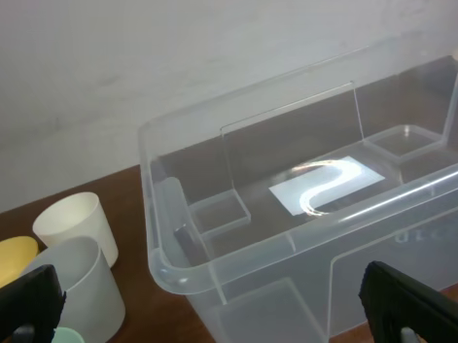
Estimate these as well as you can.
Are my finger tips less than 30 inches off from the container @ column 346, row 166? Yes
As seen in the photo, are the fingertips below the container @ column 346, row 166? Yes
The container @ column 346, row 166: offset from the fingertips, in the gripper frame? 6.9 inches right, then 4.4 inches down, then 12.2 inches forward
